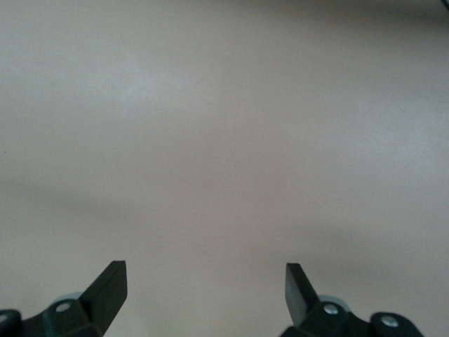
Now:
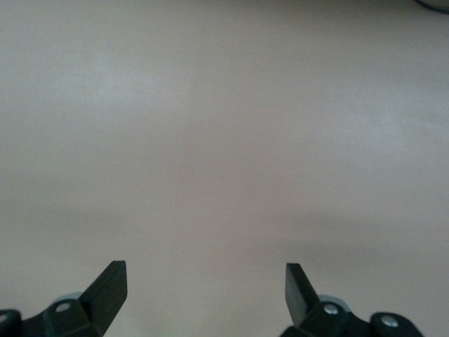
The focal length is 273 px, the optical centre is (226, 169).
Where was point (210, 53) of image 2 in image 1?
[240, 59]
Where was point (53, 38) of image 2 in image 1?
[88, 36]
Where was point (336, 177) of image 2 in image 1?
[359, 193]
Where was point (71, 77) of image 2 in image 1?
[102, 74]
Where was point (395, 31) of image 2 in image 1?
[432, 48]
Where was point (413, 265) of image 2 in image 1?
[434, 291]
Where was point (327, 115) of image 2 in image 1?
[355, 129]
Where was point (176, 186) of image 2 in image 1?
[196, 189]
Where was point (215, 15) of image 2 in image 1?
[248, 21]
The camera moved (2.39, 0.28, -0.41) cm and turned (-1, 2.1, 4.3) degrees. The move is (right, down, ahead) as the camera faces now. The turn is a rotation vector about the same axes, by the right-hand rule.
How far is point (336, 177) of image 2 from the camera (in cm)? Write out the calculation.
Same point in image 1: (359, 193)
Lens distortion: small
With the camera's turn undone = (359, 193) rotated by (1, -2.1, -4.3) degrees = (348, 178)
Parallax in x = 348 - 336 = 12 px
Pixels from centre = 348 - 226 = 122 px
Depth = (focal length * move right - pixels from centre * move ahead) / parallax = (273 * 2.39 - 122 * (-0.41)) / 12 = (652.47 - (-50.02)) / 12 = 702.49 / 12 = 58.5 cm
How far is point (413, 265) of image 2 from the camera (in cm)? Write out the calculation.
Same point in image 1: (434, 291)
Lens distortion: small
With the camera's turn undone = (434, 291) rotated by (1, -2.1, -4.3) degrees = (425, 267)
Parallax in x = 425 - 413 = 12 px
Pixels from centre = 425 - 226 = 199 px
Depth = (focal length * move right - pixels from centre * move ahead) / parallax = (273 * 2.39 - 199 * (-0.41)) / 12 = (652.47 - (-81.59)) / 12 = 734.06 / 12 = 61.2 cm
